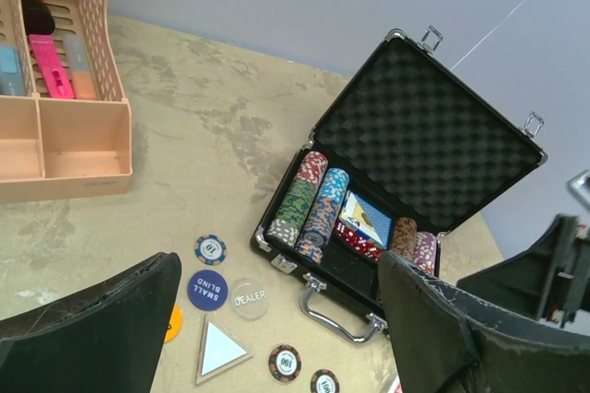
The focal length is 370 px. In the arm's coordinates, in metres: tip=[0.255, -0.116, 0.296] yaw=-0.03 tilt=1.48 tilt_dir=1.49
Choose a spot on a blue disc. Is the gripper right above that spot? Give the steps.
Blue disc: pixel (206, 284)
Where the gripper would land: (142, 379)
Gap right in the image ≈ 0.047 m
Gap up in the image ≈ 0.104 m
Image right, in the arm's axes = (cos(yaw), sin(yaw)) = (cos(-0.03), sin(-0.03)) = (1.000, -0.030)
Image up, in the arm's axes = (-sin(yaw), cos(yaw)) = (0.030, 1.000)
Move = gap right × image right + gap up × image up = 0.047 × (1.000, -0.030) + 0.104 × (0.030, 1.000) = (0.050, 0.103) m
New position = tip + move = (0.255, -0.116) + (0.050, 0.103) = (0.305, -0.013) m
Distance to move = √(0.050² + 0.103²) = 0.114 m
Lined up (within 0.02 m)? 0.114 ≥ 0.02, so no
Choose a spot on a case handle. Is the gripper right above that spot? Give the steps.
Case handle: pixel (314, 284)
Where the gripper would land: (142, 379)
Gap right in the image ≈ 0.177 m
Gap up in the image ≈ 0.122 m
Image right, in the arm's axes = (cos(yaw), sin(yaw)) = (cos(-0.03), sin(-0.03)) = (1.000, -0.030)
Image up, in the arm's axes = (-sin(yaw), cos(yaw)) = (0.030, 1.000)
Move = gap right × image right + gap up × image up = 0.177 × (1.000, -0.030) + 0.122 × (0.030, 1.000) = (0.181, 0.117) m
New position = tip + move = (0.255, -0.116) + (0.181, 0.117) = (0.436, 0.001) m
Distance to move = √(0.181² + 0.117²) = 0.216 m
Lined up (within 0.02 m)? 0.216 ≥ 0.02, so no
